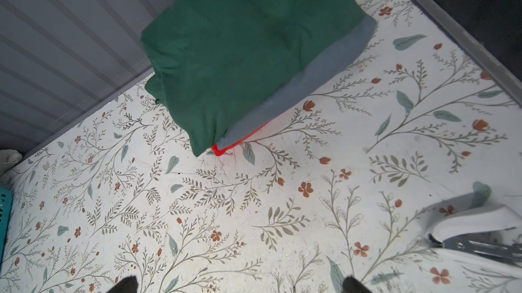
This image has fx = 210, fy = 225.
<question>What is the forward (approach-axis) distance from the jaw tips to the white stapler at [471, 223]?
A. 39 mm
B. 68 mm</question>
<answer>B</answer>
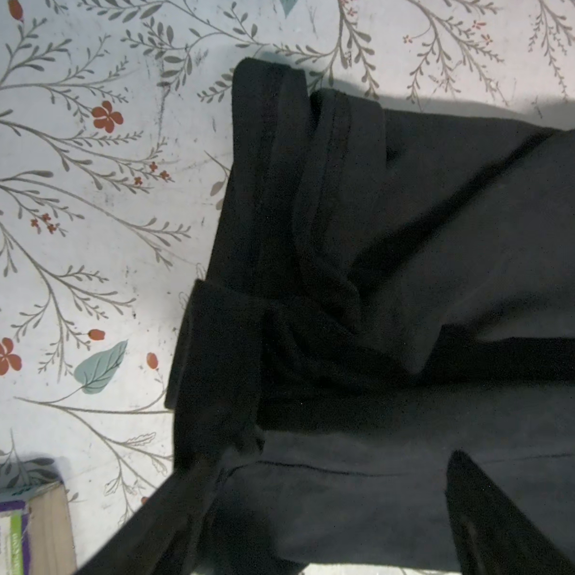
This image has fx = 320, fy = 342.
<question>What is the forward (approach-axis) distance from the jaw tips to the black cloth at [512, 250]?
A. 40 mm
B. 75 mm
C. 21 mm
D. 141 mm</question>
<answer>B</answer>
